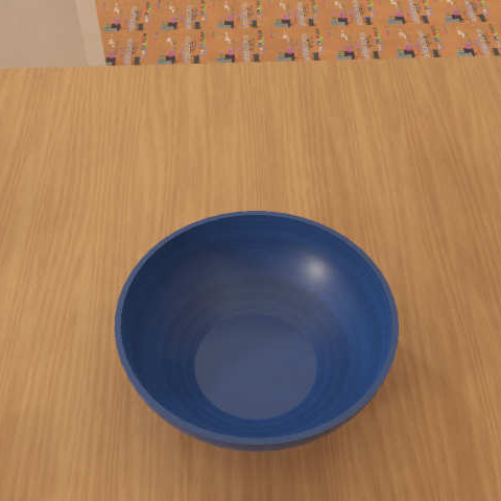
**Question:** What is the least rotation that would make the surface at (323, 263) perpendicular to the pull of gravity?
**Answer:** 60°.

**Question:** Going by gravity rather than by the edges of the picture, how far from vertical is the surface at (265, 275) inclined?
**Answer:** 44°.

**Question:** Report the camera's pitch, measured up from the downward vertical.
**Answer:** 40°.

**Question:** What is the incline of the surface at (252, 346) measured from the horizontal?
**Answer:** 0°.

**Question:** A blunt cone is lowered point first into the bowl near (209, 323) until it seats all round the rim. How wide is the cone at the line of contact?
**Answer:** 6 inches.

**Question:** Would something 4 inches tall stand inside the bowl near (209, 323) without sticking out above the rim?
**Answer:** Nope.

